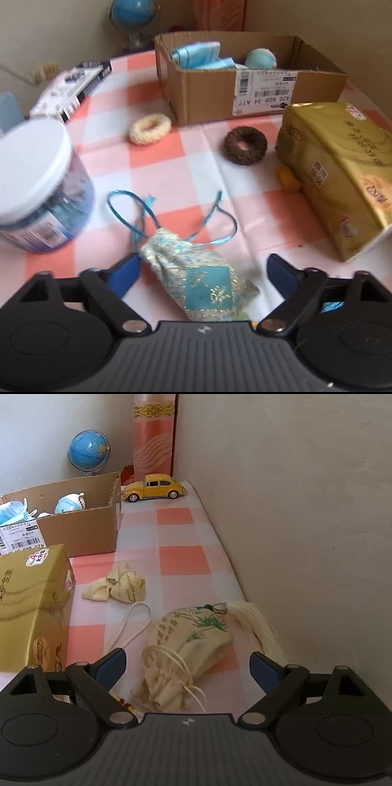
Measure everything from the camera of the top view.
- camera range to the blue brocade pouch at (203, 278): 0.122 m.
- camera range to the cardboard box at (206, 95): 0.218 m.
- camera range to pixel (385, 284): 0.143 m.
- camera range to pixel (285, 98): 0.242 m.
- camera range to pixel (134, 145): 0.237 m.
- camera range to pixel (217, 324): 0.059 m.
